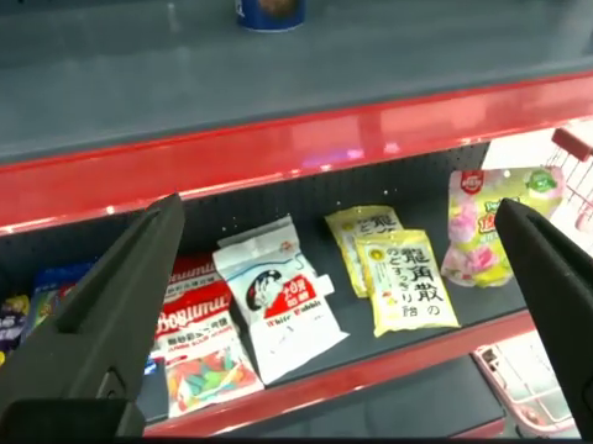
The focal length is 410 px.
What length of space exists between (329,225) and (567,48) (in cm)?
48.3

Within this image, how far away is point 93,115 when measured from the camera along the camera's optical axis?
27.2 cm

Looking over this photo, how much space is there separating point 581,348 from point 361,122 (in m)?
0.212

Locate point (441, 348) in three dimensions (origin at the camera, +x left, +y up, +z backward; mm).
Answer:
(-223, -196, -613)

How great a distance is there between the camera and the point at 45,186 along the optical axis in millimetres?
244

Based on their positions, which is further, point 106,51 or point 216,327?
point 216,327

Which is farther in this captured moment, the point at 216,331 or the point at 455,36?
the point at 216,331

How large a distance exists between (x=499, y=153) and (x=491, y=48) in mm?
520

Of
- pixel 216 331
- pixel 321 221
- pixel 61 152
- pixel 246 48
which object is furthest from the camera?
pixel 321 221

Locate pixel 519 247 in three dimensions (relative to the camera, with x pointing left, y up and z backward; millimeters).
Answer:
(-66, -8, -117)

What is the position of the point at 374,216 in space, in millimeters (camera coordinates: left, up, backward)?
(-147, 10, -758)

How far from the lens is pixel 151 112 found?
0.271 m

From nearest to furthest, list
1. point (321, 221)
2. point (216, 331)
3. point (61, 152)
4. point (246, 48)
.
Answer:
point (61, 152), point (246, 48), point (216, 331), point (321, 221)

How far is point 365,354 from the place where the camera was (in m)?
0.587

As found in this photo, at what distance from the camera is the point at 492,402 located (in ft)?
3.000

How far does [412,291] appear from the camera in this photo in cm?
63.1

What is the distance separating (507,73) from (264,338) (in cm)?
44.7

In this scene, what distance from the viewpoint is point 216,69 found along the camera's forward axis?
1.042ft

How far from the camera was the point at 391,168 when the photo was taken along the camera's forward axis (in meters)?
0.741

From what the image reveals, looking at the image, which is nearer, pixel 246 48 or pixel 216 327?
pixel 246 48

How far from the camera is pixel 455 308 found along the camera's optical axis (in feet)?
2.083

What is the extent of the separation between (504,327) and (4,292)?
80.9cm

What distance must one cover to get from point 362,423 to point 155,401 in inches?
20.85
